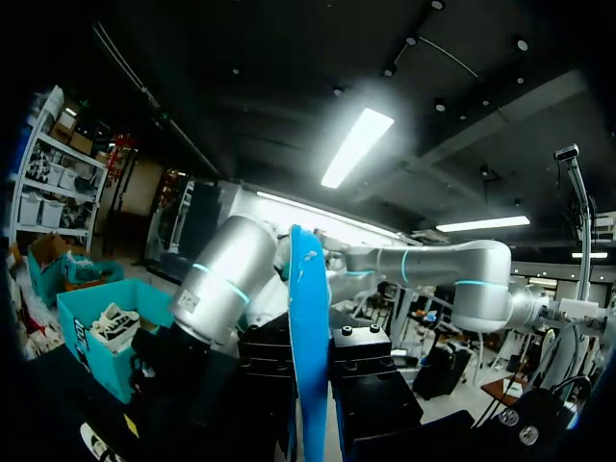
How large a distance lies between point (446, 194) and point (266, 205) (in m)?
3.570

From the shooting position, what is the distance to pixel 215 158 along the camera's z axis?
3.560 m

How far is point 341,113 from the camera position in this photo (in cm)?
208.9

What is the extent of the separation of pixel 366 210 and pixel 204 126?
12.080 feet

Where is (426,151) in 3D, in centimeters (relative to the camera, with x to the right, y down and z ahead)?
(127.4, -94.8, 188.7)

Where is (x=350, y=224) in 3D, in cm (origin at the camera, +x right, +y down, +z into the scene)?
(82.2, -24.8, 441.2)

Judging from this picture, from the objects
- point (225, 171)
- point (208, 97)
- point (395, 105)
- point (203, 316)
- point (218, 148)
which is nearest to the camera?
point (203, 316)

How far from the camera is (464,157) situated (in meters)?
2.011

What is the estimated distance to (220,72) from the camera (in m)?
1.698

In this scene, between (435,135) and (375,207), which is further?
(375,207)

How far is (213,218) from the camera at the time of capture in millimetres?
1773

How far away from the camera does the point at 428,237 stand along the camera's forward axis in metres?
4.311

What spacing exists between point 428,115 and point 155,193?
504.0 cm

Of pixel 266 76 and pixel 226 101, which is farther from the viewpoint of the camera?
pixel 226 101

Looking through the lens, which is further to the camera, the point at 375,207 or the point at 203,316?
the point at 375,207

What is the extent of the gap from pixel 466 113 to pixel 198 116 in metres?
3.647

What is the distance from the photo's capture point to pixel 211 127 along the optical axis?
2.888 metres

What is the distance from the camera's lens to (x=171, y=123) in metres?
2.358

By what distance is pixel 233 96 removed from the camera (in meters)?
2.131

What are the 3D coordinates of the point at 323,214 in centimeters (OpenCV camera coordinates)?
(22.8, -47.2, 437.7)

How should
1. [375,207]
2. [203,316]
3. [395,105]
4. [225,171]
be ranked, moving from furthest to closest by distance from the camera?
[375,207] → [225,171] → [395,105] → [203,316]

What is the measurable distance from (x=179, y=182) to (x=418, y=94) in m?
4.416

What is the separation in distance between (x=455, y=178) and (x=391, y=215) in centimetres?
219.6
